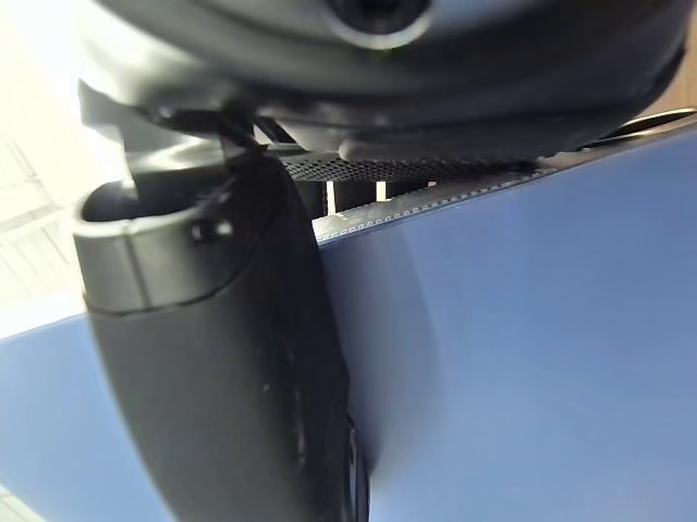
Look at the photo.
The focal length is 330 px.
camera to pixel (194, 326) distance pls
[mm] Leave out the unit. 49
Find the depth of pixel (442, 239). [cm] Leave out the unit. 7.7
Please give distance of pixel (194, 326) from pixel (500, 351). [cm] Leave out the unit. 7.7
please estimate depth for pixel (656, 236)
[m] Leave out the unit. 0.075
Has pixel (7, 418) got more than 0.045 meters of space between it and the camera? yes
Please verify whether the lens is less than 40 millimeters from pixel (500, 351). no
